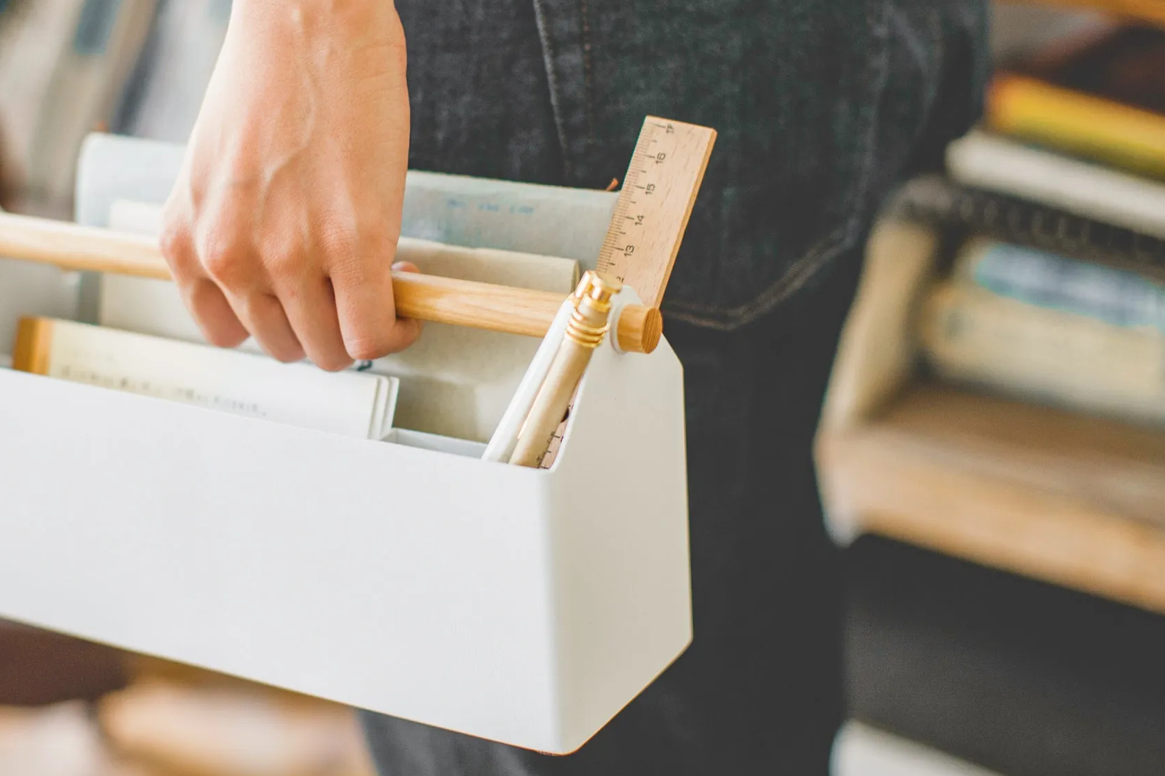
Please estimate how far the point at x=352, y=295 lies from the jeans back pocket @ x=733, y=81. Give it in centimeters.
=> roughly 17.4 centimetres
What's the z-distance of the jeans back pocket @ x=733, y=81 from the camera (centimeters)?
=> Looks like 68.6 centimetres.
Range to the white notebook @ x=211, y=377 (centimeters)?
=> Close to 71.0 centimetres.
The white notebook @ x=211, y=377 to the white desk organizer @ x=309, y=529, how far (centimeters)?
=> That's roughly 7.8 centimetres.
